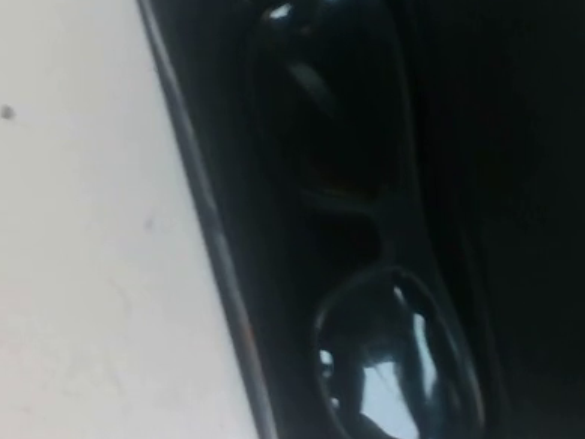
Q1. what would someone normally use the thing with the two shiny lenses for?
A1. wearing over the eyes

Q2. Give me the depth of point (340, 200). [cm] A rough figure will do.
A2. 24 cm

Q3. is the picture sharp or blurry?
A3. pretty blurry

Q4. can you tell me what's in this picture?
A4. a pair of dark glasses lies against something black, with a pale surface along the left side.

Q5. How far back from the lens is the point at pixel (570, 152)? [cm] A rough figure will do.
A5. 24 cm

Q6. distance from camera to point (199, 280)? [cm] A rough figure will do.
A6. 26 cm

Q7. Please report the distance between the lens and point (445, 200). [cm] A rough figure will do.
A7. 24 cm

